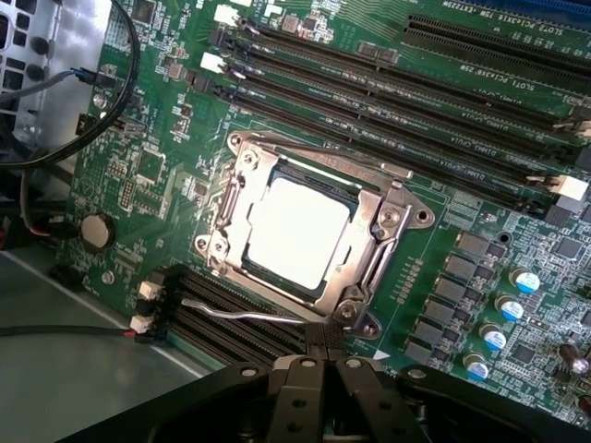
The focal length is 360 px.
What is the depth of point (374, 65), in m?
0.150
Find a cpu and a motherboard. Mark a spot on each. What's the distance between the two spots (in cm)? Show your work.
Cpu: pixel (298, 231), depth ≈ 16.3 cm
Motherboard: pixel (479, 211), depth ≈ 14.5 cm
Offset in the image plane ≈ 7.3 cm
Depth offset = 16.3 − 14.5 = 1.8 cm
Straight-line distance = √(offset in the image plane² + depth offset²) = √(7.3² + 1.8²) = 7.5 cm
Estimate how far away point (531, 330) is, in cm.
14.4
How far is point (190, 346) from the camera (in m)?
0.196
